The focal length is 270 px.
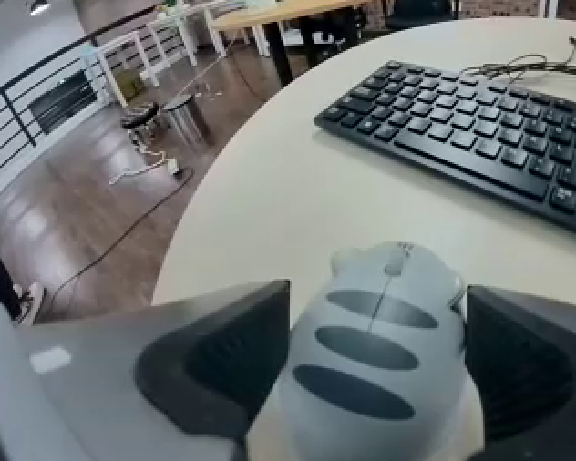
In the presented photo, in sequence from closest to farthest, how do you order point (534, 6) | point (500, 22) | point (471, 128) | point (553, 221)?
point (553, 221) < point (471, 128) < point (500, 22) < point (534, 6)

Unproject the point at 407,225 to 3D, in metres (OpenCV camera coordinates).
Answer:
(0.070, -0.001, 0.155)

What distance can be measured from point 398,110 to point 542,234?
14.4 centimetres

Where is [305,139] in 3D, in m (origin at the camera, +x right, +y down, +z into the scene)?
(0.013, -0.081, 0.242)

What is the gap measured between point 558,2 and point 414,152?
2.957 metres

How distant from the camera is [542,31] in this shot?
259mm

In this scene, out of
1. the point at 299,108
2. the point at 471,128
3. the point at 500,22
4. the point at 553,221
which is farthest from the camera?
the point at 500,22

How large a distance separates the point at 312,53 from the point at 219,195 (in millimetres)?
1665

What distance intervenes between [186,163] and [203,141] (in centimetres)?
23.0

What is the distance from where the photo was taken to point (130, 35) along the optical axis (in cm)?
279.7

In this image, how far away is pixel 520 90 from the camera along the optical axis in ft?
0.485

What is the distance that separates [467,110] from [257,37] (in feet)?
11.134

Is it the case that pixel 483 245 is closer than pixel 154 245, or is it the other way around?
pixel 483 245

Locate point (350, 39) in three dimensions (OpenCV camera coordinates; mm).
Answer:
(275, -974, 1163)

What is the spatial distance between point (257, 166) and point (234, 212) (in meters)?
0.050

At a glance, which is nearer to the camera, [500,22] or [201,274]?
[201,274]

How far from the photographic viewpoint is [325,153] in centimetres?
22.1

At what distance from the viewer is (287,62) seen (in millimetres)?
1249

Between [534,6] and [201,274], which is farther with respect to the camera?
[534,6]

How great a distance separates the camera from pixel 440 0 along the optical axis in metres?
1.360

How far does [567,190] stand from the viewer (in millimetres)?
100

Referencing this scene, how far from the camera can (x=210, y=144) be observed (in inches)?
73.15

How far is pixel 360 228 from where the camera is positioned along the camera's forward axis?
167 millimetres
